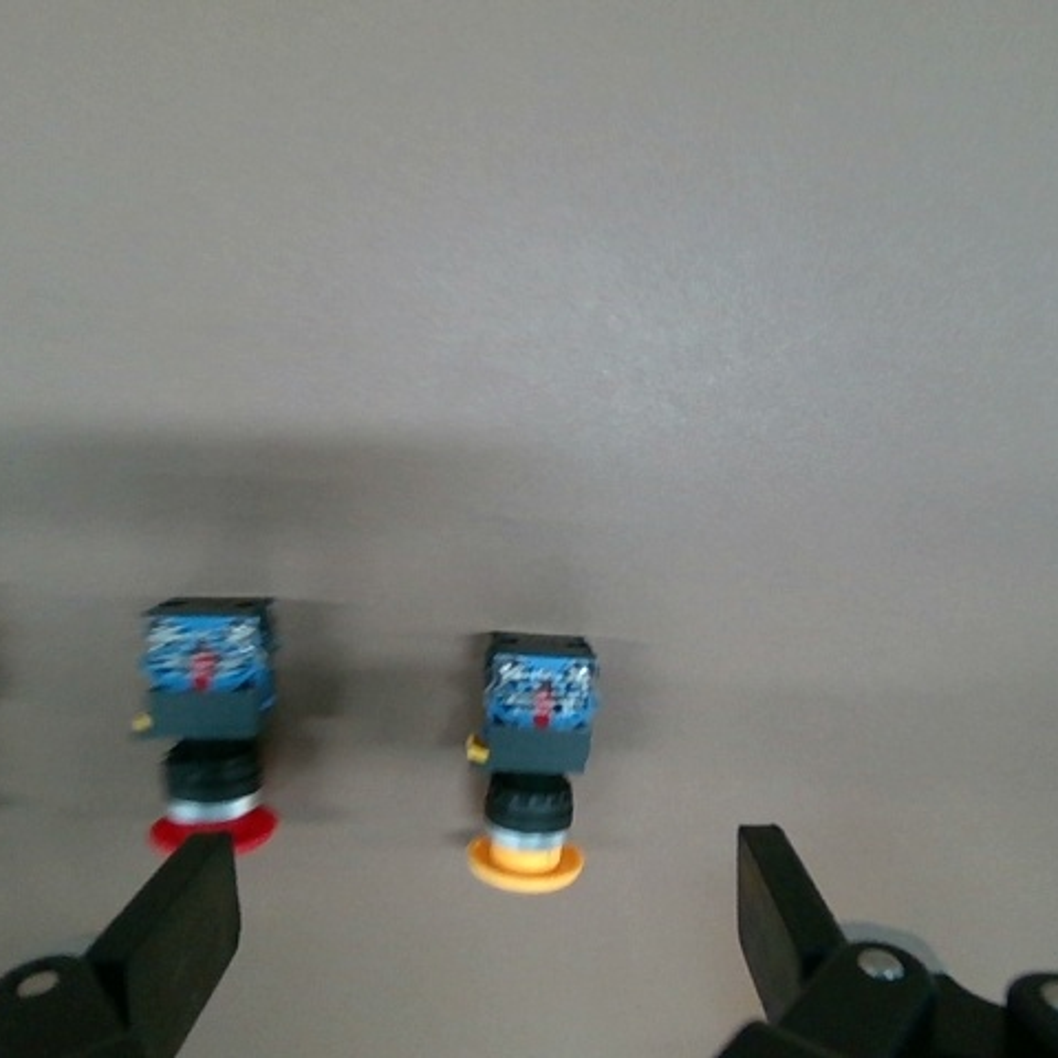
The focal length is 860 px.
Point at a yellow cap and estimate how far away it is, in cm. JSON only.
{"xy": [505, 869], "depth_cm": 28.0}
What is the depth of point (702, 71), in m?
0.271
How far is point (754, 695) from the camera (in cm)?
30.7
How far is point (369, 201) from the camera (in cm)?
26.9
